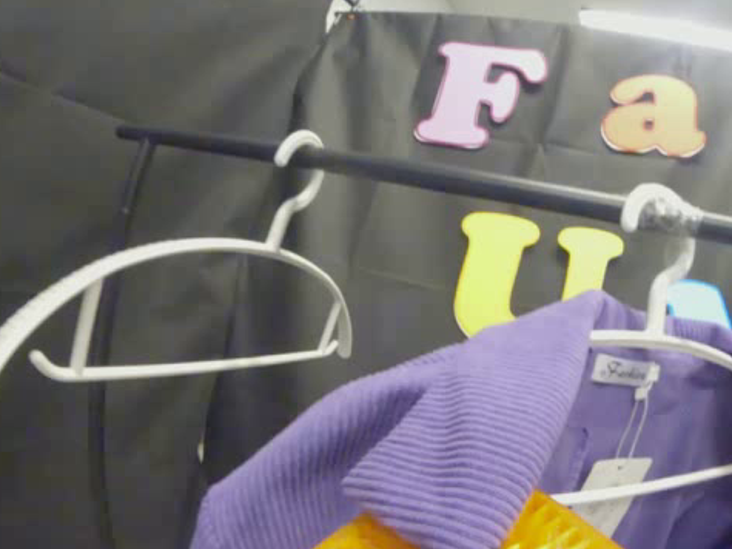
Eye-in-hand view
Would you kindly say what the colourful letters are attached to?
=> The black backdrop
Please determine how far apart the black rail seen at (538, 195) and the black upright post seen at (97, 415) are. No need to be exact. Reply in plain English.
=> It comes to 498 millimetres.
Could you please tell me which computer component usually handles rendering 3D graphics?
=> The graphics card (GPU)
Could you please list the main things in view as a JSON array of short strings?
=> ["black clothes rack", "white hangers", "purple ribbed garment", "colourful letters", "black backdrop", "orange gripper fingers", "clothing tags"]
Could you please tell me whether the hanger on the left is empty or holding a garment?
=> The hanger on the left is empty.
